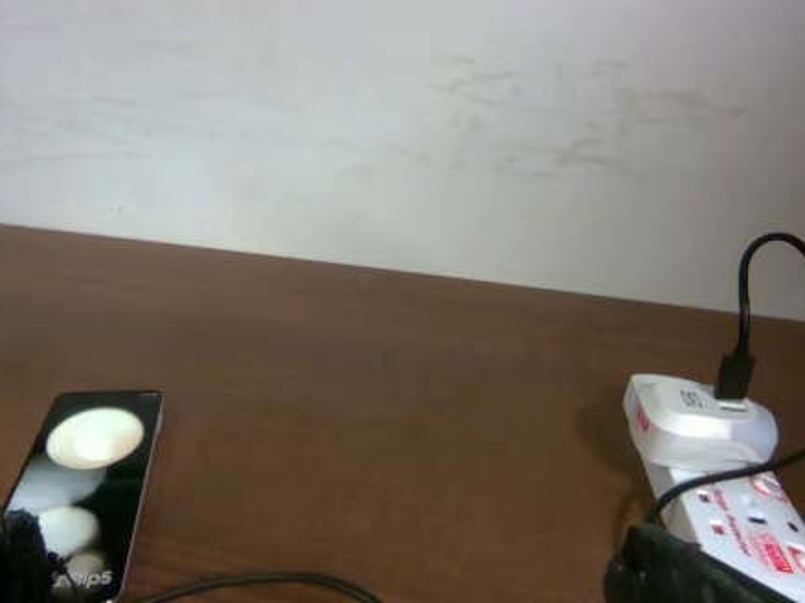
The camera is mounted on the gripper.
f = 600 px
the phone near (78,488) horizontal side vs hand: Left.
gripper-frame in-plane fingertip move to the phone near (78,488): 145mm to the left; 147mm down.
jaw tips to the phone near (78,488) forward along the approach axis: 192mm.
